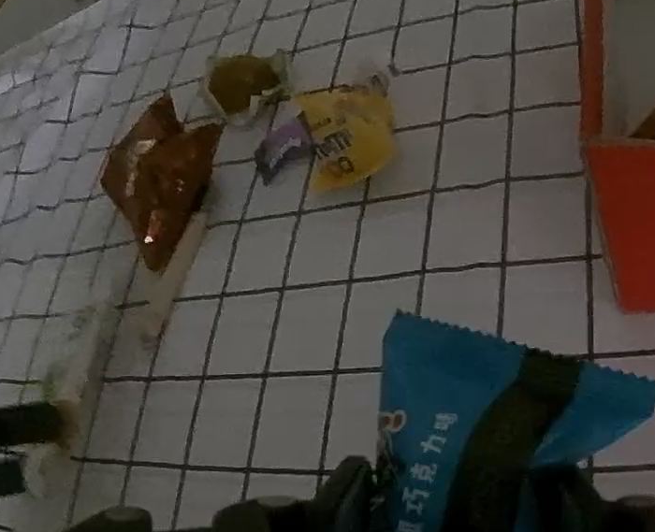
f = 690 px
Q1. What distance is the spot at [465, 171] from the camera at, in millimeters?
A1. Maybe 342 mm.

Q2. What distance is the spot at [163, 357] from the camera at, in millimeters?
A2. Maybe 370 mm.

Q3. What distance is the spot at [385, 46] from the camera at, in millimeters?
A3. Maybe 425 mm.

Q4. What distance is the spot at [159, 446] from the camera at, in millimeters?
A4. Maybe 340 mm.

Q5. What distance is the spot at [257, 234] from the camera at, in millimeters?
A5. Maybe 385 mm.

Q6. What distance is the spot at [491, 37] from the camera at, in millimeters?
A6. Maybe 387 mm.

